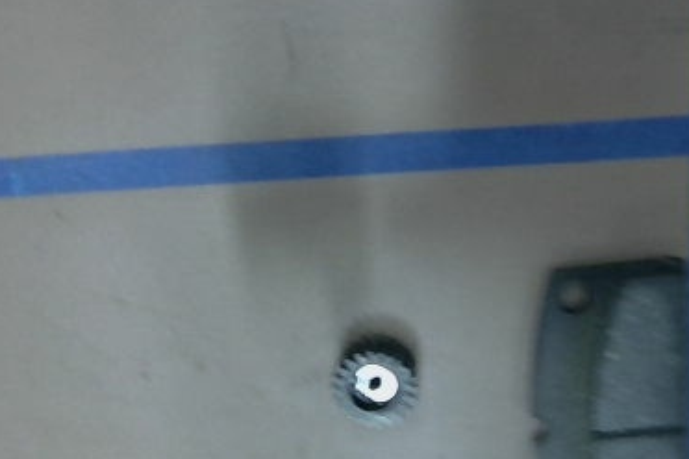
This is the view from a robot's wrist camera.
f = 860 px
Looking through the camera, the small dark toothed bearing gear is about 23.9 centimeters away.
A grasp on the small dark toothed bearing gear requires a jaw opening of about 2.3 centimeters.
